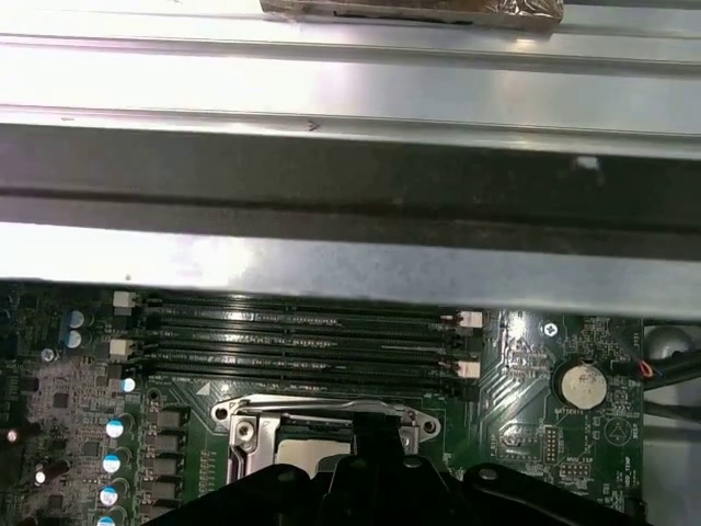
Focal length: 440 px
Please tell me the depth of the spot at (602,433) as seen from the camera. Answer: 19.3 centimetres
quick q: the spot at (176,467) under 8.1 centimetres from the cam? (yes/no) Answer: No
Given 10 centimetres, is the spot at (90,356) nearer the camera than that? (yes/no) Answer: No
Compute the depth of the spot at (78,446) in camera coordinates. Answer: 19.5 centimetres
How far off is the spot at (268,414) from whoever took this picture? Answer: 19.1 centimetres
